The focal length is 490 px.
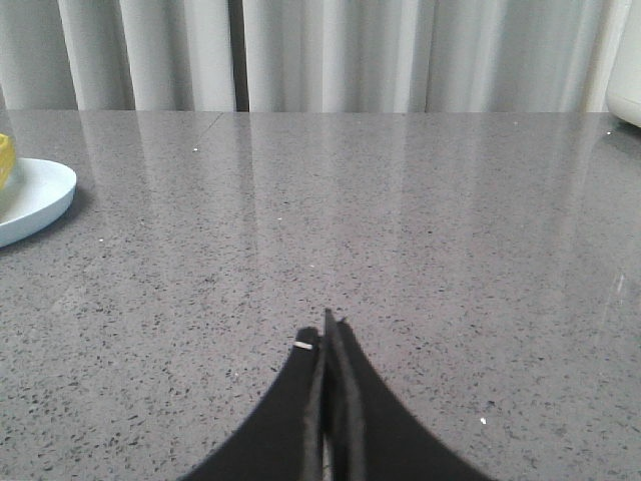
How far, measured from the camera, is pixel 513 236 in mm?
366

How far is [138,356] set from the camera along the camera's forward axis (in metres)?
0.246

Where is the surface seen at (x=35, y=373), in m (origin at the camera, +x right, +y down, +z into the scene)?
(-0.133, 0.068, 0.235)

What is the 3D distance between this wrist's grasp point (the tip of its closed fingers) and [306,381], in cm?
3.0

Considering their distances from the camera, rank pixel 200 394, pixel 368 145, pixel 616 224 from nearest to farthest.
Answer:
1. pixel 200 394
2. pixel 616 224
3. pixel 368 145

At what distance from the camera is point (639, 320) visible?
274mm

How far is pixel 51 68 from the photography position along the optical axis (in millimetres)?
754

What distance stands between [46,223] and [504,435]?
1.100 ft

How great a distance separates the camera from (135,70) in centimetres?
73.8

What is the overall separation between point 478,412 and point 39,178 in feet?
1.370

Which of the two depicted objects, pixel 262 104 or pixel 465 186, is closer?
pixel 465 186

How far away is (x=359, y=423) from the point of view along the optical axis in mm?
74

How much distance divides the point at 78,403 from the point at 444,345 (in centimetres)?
17.4

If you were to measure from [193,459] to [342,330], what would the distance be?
0.118m

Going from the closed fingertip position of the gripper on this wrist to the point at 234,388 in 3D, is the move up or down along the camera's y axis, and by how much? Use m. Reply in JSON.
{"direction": "down", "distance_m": 0.041}

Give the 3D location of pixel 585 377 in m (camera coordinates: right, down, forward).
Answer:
(0.126, 0.070, 0.234)

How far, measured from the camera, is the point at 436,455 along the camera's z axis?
6.5cm

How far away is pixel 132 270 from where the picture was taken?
1.056 ft

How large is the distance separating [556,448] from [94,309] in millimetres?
241

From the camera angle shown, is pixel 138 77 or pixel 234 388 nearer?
pixel 234 388

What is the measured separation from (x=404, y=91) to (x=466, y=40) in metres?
0.111

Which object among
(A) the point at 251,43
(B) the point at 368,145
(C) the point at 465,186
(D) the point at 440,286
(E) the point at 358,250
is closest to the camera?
(D) the point at 440,286

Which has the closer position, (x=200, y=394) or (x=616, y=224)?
(x=200, y=394)

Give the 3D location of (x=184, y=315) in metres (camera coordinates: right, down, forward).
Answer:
(-0.074, 0.048, 0.277)

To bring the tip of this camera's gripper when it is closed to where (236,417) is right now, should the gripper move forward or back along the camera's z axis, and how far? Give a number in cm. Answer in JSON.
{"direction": "forward", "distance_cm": 9.5}

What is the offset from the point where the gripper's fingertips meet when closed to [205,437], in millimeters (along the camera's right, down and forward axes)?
(-48, 53, 86)

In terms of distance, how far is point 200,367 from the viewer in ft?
0.783
